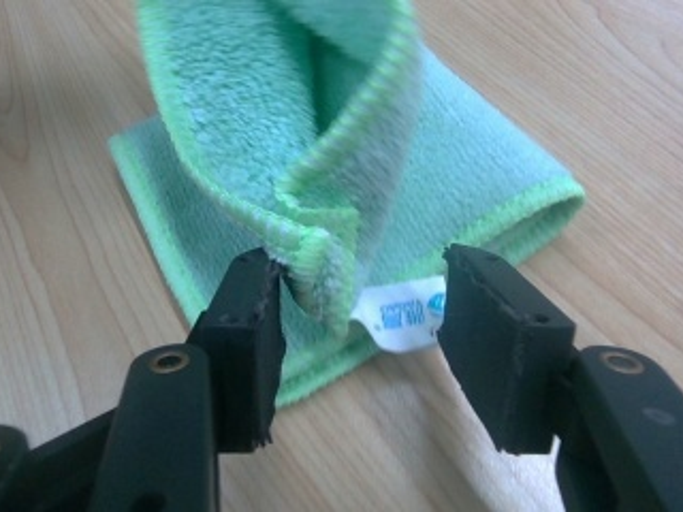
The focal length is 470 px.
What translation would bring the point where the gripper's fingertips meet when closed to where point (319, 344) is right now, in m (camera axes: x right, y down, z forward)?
(-0.010, 0.015, 0.000)

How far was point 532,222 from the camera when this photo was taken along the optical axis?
5.44 inches

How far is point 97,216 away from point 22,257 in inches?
1.17

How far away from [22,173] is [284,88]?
15.0 cm

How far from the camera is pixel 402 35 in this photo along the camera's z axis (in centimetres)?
7.1

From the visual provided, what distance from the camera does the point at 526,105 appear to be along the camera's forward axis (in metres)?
0.176

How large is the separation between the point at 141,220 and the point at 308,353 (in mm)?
83

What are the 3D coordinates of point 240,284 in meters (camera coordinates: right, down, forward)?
(-0.018, 0.005, 0.081)

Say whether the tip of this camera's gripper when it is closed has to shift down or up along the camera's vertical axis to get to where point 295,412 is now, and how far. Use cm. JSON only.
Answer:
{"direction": "down", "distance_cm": 3.7}

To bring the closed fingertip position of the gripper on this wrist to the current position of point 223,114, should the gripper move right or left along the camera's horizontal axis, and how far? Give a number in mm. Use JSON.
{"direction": "left", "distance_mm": 30}

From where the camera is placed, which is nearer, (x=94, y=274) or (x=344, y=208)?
(x=344, y=208)

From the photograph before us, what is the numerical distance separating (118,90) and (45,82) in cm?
4.4

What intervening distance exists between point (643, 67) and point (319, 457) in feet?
0.601

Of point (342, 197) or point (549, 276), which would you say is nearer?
point (342, 197)

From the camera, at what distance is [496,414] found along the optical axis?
0.076 meters

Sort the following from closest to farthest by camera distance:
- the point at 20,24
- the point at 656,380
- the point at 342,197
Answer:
the point at 656,380, the point at 342,197, the point at 20,24

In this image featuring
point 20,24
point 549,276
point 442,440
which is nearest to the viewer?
point 442,440

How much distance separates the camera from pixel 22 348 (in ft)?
0.477

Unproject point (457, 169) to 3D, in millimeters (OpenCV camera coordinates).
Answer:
(32, -24, 128)

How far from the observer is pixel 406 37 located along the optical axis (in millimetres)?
71

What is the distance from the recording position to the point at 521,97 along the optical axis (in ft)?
0.586

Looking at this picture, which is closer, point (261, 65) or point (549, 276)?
point (261, 65)

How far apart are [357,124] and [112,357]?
0.111 metres

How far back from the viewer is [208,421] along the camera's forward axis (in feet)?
0.180

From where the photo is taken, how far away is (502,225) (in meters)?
0.112

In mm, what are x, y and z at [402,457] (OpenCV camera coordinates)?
(15, 51, 119)

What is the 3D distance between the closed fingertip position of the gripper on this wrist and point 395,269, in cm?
0.9
